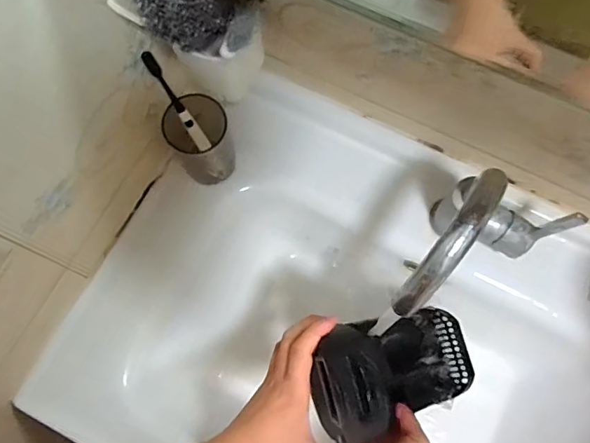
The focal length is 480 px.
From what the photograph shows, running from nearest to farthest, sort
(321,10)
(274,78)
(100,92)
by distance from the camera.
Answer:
1. (100,92)
2. (321,10)
3. (274,78)

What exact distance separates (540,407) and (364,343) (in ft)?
1.08

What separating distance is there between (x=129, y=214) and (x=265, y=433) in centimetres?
32.2

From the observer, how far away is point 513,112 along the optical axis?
1.594 ft

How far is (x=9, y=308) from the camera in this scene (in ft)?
1.52

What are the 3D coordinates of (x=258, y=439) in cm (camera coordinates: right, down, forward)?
(-3.0, 18.2, 39.6)

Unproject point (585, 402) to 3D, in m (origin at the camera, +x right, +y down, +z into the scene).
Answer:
(0.346, 0.216, 0.568)

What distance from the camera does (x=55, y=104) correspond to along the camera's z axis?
406mm

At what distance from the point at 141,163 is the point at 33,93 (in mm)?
196

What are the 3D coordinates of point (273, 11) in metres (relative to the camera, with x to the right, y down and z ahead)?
(-0.022, -0.217, 0.516)

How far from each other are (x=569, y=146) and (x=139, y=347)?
1.698 ft

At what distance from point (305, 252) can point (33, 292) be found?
34.1 centimetres

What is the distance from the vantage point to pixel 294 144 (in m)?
0.62

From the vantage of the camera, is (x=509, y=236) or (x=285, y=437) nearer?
(x=285, y=437)

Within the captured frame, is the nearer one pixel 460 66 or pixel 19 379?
pixel 460 66

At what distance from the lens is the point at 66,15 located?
37.7 cm

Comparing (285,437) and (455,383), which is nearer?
(285,437)

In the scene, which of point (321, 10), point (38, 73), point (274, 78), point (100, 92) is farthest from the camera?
point (274, 78)

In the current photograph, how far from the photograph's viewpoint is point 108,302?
58.8 cm

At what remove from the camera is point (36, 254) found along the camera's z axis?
0.47m

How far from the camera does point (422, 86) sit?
51.7 cm

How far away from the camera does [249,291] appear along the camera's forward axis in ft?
2.23

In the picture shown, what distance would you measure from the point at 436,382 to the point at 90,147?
43.3 cm
